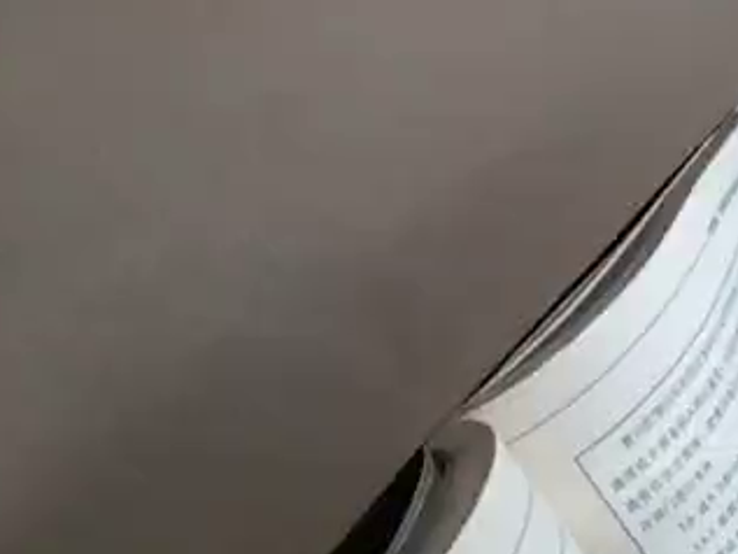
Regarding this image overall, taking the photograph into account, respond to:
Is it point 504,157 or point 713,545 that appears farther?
point 504,157

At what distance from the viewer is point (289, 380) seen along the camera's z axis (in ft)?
0.63

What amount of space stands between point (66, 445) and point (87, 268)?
3.3 cm

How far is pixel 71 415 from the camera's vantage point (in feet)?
0.56

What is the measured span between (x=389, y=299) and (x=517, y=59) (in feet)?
0.27

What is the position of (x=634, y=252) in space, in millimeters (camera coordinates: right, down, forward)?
(72, -7, 241)

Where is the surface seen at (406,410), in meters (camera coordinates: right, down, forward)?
(0.009, 0.030, 0.204)

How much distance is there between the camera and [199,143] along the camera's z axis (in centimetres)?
19.7

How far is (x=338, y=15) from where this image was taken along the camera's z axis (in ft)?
0.73

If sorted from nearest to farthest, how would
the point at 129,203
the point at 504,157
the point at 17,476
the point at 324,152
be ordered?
1. the point at 17,476
2. the point at 129,203
3. the point at 324,152
4. the point at 504,157

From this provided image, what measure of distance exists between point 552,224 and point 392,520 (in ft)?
0.30

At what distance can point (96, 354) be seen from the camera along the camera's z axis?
0.18 m

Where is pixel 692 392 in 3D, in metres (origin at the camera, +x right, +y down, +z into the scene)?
(0.082, 0.029, 0.220)

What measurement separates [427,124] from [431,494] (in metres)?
0.09

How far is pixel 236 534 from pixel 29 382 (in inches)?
1.86

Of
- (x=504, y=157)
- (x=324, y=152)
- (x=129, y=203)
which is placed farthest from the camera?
(x=504, y=157)

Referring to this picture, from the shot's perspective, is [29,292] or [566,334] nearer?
[29,292]

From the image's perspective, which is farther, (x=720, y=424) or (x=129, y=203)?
(x=720, y=424)

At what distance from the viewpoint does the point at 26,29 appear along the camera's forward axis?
18.6 cm

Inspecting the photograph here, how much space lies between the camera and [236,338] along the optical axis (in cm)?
19.0

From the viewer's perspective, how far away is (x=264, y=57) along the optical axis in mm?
209

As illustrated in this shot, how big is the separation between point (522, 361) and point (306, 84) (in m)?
0.08

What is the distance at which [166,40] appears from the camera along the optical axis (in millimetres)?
199
